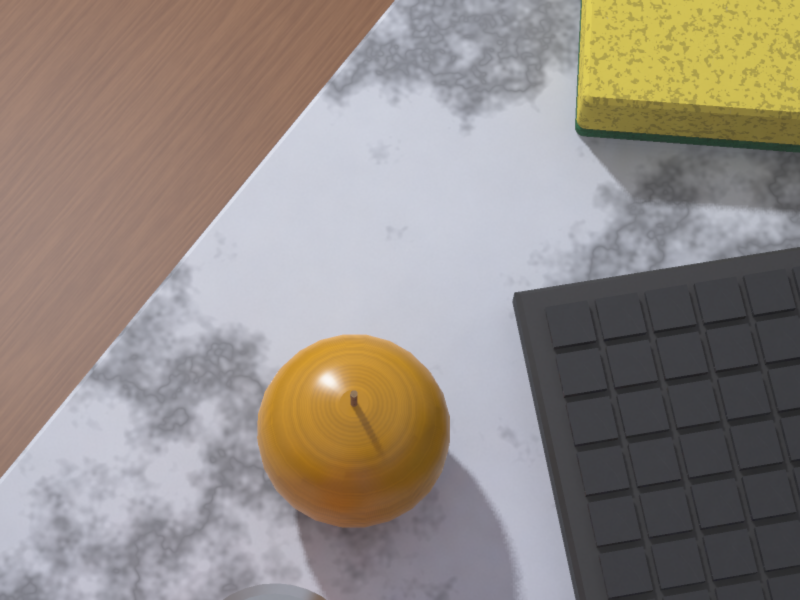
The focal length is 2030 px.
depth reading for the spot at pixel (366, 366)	695 mm
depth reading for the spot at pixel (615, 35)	776 mm
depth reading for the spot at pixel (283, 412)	695 mm
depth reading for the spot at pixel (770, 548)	720 mm
